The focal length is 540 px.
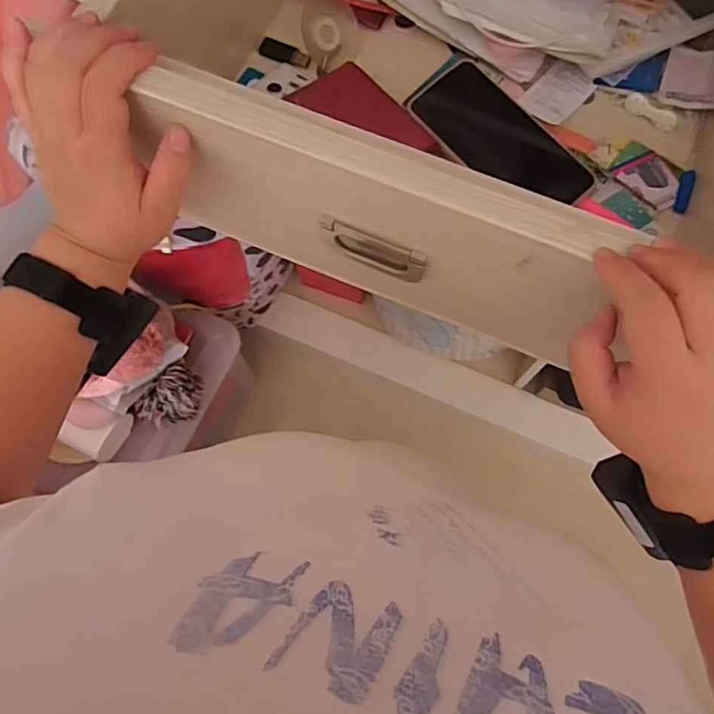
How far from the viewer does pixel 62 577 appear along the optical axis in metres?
0.20

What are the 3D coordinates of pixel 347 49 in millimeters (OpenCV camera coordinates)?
(-6, -279, 499)

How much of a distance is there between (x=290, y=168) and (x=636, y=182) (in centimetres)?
29.8

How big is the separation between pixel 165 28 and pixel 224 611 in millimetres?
397

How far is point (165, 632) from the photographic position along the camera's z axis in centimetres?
18.4

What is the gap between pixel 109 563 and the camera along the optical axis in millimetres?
208

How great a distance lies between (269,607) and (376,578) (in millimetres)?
46

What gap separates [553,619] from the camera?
0.754 feet

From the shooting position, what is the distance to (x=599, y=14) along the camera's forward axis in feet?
1.43

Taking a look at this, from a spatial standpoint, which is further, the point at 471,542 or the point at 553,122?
the point at 553,122

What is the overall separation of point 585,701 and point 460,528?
8.7 centimetres

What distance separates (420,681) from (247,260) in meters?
0.91

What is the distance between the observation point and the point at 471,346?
122.8cm

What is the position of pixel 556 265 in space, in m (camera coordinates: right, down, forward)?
(0.110, -0.050, 0.289)

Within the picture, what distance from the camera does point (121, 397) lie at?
37.68 inches

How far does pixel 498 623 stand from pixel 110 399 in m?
0.88

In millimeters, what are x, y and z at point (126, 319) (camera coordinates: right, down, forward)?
(-169, -27, 418)

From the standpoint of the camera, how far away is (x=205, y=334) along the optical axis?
43.93 inches

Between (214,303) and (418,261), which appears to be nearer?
(418,261)

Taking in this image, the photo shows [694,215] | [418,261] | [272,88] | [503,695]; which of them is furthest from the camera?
[272,88]

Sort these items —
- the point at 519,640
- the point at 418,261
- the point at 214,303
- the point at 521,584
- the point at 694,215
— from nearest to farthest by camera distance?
the point at 519,640 < the point at 521,584 < the point at 418,261 < the point at 694,215 < the point at 214,303

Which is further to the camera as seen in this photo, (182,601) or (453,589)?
(453,589)

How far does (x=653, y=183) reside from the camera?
0.44 meters
